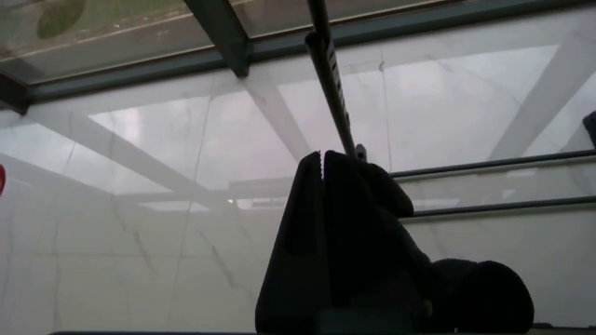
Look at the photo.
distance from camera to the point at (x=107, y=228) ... 46.2 inches
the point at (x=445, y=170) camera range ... 35.7 inches
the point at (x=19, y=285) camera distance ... 47.5 inches
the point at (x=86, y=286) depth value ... 44.1 inches
